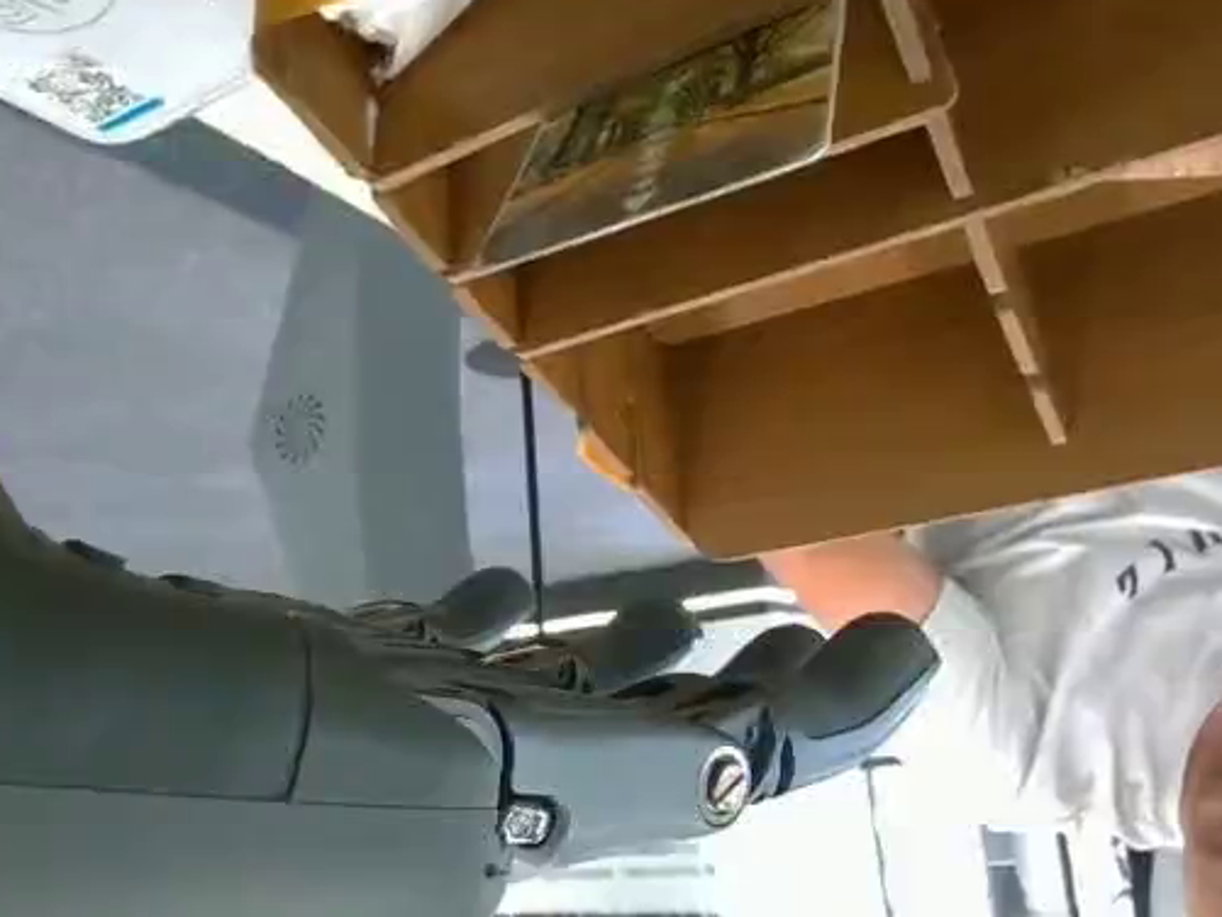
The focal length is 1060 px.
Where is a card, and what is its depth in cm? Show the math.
Pixel: (681, 130)
Edge pixels: (499, 206), (843, 68)
Size in pixels = √((843 − 499)² + (206 − 68)²) = 371 px
Actual size ≈ 5.5 cm
Depth = focal length × actual size / size in pixels = 1060 × 5.5 / 371 = 15.7 cm
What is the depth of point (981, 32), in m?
0.193
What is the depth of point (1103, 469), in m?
0.233
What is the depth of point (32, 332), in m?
2.258
